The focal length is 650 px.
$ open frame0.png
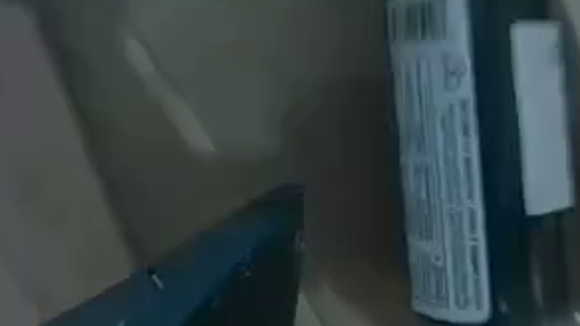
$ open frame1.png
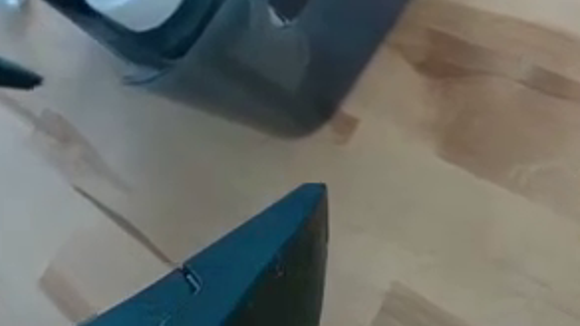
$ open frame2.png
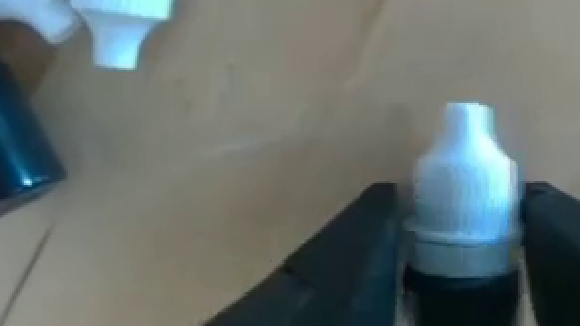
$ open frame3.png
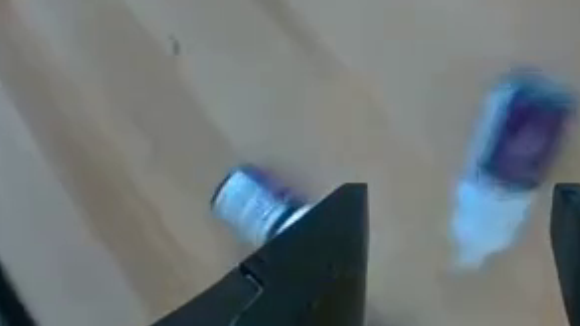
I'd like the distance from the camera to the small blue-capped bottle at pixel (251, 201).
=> 7.5 inches
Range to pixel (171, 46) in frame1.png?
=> 7.8 inches
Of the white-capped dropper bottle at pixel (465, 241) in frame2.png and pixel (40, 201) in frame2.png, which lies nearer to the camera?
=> the white-capped dropper bottle at pixel (465, 241) in frame2.png
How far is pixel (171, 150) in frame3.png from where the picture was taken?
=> 9.1 inches
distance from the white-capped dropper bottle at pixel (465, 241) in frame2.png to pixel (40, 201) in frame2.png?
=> 2.9 inches
